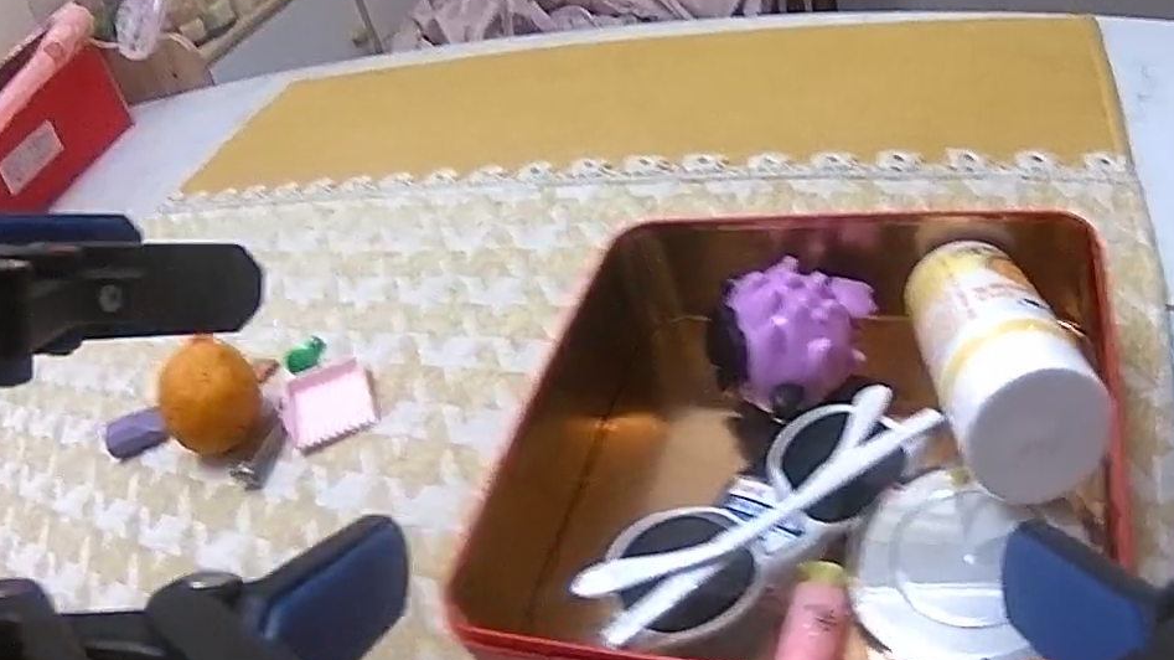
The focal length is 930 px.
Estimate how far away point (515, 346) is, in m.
0.418
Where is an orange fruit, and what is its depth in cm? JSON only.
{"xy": [206, 410], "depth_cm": 37.6}
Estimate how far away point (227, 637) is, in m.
0.073
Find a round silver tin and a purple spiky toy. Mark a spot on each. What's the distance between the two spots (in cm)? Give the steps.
Round silver tin: at (941, 583), depth ~ 24.9 cm
Purple spiky toy: at (798, 329), depth ~ 31.2 cm
Gap across the image ~ 8.0 cm
Depth gap = 31.2 - 24.9 = 6.3 cm
Total distance = sqrt(gap across the image**2 + depth gap**2) = sqrt(8.0**2 + 6.3**2) = 10.2 cm
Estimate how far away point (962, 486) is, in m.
0.270
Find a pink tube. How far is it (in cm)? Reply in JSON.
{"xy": [813, 620], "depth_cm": 25.6}
